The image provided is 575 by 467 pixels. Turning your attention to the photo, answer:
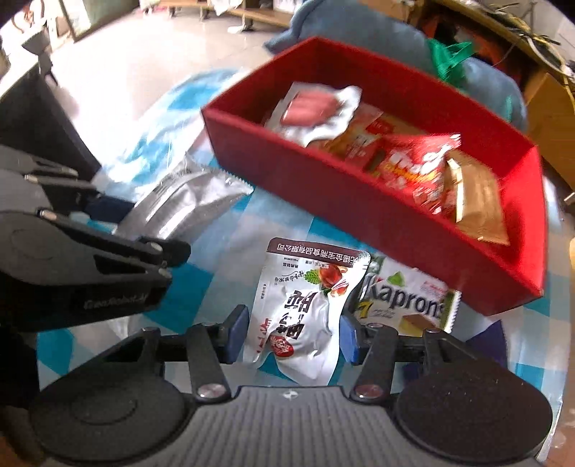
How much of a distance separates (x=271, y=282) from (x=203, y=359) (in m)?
0.084

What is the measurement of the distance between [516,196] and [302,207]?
0.736ft

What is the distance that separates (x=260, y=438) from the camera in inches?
1.65

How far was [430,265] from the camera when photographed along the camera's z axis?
175 millimetres

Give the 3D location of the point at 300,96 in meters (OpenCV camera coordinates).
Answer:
(0.009, -0.133, 0.206)

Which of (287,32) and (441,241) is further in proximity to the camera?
(287,32)

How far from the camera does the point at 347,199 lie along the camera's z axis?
0.173 meters

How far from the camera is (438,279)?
18.3 centimetres

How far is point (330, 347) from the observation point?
129mm

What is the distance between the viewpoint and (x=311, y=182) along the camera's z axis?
179mm

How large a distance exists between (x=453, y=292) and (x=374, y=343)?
5.34 inches

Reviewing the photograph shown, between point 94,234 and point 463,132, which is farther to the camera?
point 463,132

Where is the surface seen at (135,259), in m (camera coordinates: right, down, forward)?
(-0.065, 0.004, 0.099)

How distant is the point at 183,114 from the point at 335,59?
0.621 feet

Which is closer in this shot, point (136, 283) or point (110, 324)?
point (136, 283)

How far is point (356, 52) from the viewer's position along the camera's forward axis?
228 mm

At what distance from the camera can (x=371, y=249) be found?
0.203 m
